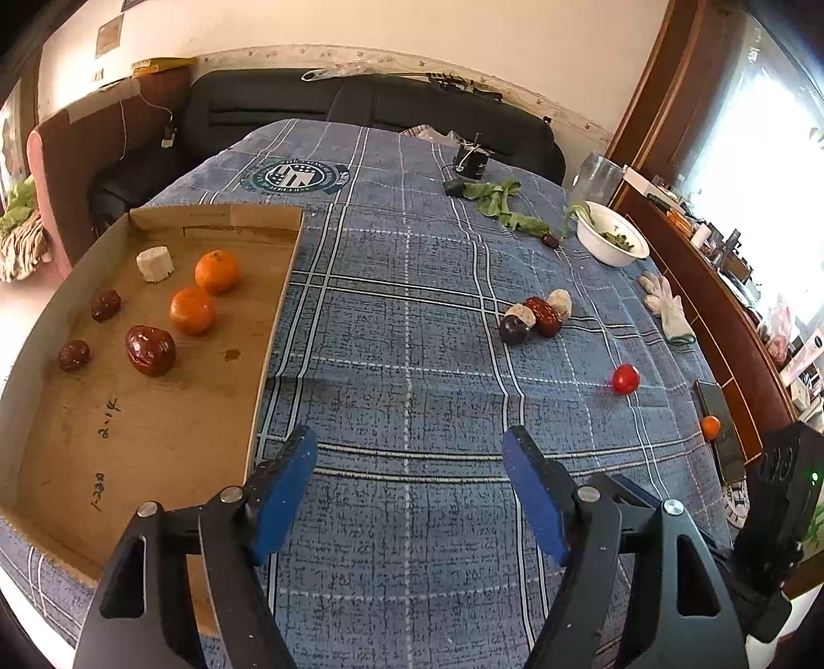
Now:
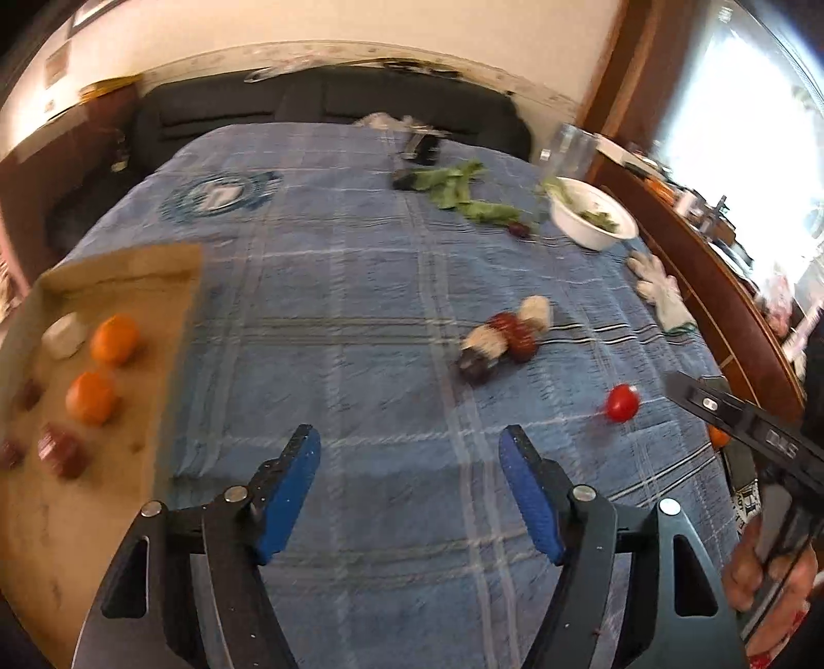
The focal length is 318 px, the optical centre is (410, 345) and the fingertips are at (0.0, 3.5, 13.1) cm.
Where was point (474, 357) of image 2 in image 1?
[512, 321]
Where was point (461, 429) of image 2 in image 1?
[501, 374]
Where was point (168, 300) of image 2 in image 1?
[260, 250]
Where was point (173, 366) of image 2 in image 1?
[277, 298]
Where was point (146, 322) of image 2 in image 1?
[243, 263]
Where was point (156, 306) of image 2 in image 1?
[250, 253]
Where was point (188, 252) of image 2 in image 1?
[289, 214]
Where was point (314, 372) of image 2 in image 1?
[387, 319]
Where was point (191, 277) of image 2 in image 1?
[290, 234]
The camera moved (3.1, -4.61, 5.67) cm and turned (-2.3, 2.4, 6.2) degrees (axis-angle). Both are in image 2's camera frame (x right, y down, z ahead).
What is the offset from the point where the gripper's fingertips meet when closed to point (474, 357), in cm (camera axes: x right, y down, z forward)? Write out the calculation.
Match in image 1: (512, 321)
Lens distortion: small
Without the rotation = (512, 321) rotated by (2.3, -2.4, -6.2) degrees = (494, 298)
Shift in y = 298 − 357 = -59 px
Pixels from centre = 298 − 345 = -47 px
Depth = (focal length × move down − pixels from centre × move ahead) ÷ shift = (318 × (-4.61) − (-47) × 5.67) ÷ (-59) = (-1465.98 − (-266.49)) ÷ (-59) = -1199.49 ÷ (-59) = 20.3 cm
Right of the camera = (x − centre x) × depth ÷ focal length = (474 − 410) × 20.3 ÷ 318 = 4.1 cm
Down from the camera = (y − centre y) × depth ÷ focal length = (357 − 345) × 20.3 ÷ 318 = 0.8 cm
Offset = (right, down, depth) − fingertips = (4.1, 0.8, 20.3) − (0.0, 3.5, 13.1) = (4.1, -2.7, 7.2) cm
If I closed now, would that point be between the fingertips? no
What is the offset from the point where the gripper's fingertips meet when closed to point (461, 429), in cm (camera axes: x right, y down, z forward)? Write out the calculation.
Match in image 1: (501, 374)
Lens distortion: small
Without the rotation = (501, 374) rotated by (2.3, -2.4, -6.2) degrees = (488, 352)
Shift in y = 352 − 429 = -77 px
Pixels from centre = 352 − 345 = 7 px
Depth = (focal length × move down − pixels from centre × move ahead) ÷ shift = (318 × (-4.61) − 7 × 5.67) ÷ (-77) = (-1465.98 − 39.69) ÷ (-77) = -1505.67 ÷ (-77) = 19.6 cm
Right of the camera ≈ 3.3 cm
Down from the camera ≈ 5.3 cm
Offset = (right, down, depth) − fingertips = (3.3, 5.3, 19.6) − (0.0, 3.5, 13.1) = (3.3, 1.8, 6.5) cm
If I closed now, would that point be between the fingertips? no
